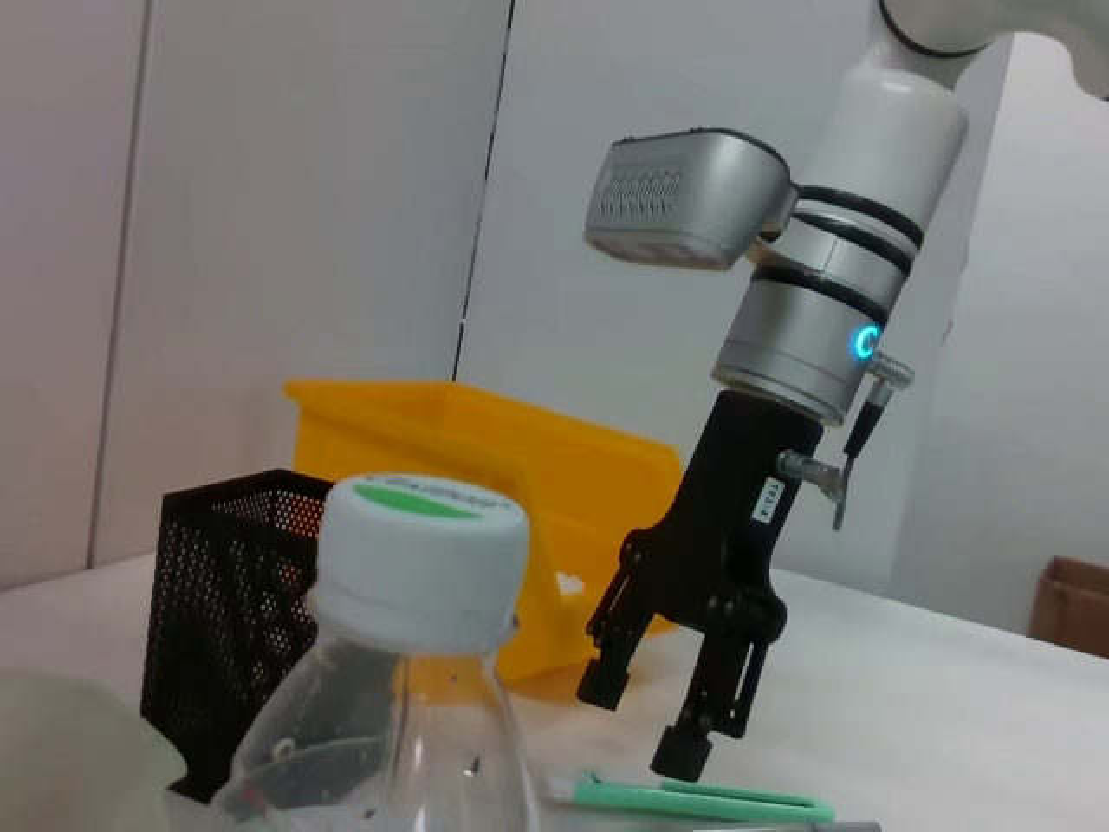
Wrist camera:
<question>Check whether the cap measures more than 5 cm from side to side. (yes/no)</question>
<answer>no</answer>
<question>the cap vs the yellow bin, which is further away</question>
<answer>the yellow bin</answer>
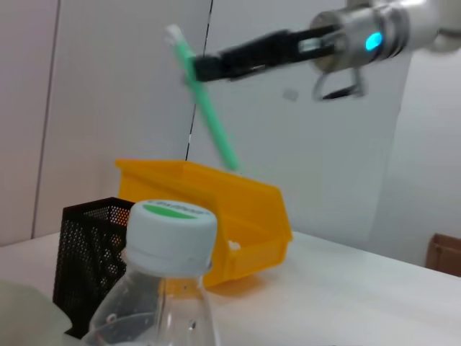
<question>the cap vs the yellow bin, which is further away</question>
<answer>the yellow bin</answer>
